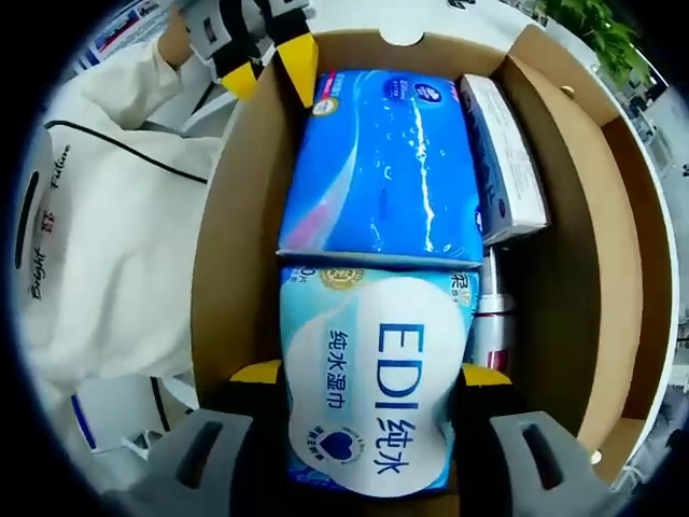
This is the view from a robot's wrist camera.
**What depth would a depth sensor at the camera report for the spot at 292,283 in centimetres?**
The camera sees the spot at 292,283 at a depth of 9.7 centimetres.

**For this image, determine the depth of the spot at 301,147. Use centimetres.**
The camera sees the spot at 301,147 at a depth of 10.8 centimetres.

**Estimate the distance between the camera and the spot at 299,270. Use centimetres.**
From the viewpoint of this photo, the spot at 299,270 is 9.9 centimetres away.

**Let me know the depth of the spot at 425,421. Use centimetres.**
The spot at 425,421 sits 7.4 centimetres from the camera.

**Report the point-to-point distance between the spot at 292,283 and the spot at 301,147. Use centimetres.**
The Euclidean distance from the spot at 292,283 to the spot at 301,147 measures 7.2 centimetres.

